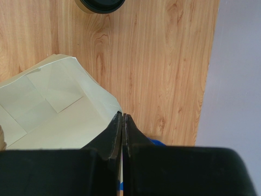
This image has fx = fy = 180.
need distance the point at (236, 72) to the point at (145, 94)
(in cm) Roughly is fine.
24 cm
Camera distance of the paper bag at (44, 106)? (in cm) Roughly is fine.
36 cm
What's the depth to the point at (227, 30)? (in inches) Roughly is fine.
19 in
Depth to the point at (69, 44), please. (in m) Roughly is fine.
0.35 m
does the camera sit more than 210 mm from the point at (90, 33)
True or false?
true
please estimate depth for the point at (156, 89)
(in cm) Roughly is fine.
48 cm
